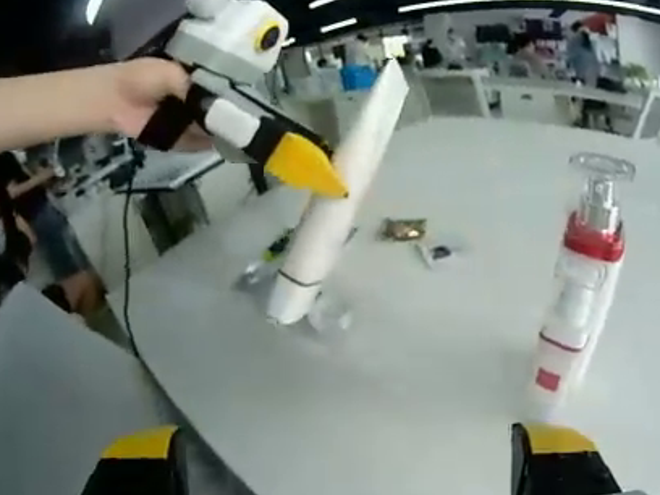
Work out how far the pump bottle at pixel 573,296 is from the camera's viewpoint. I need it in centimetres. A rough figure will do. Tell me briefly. Estimated at 14cm.
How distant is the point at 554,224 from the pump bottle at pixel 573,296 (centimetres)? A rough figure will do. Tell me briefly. Roughly 32cm.
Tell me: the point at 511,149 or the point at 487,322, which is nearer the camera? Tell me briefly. The point at 487,322 sits closer.
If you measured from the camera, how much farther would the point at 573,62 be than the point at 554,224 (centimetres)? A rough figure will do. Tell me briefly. By about 252cm.
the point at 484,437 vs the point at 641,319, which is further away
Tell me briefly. the point at 641,319
